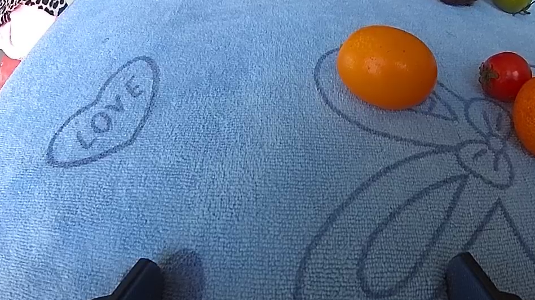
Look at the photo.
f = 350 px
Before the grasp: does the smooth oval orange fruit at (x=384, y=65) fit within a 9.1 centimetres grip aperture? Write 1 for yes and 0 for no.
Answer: 1
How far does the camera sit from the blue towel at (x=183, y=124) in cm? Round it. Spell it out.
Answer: Fifteen centimetres.
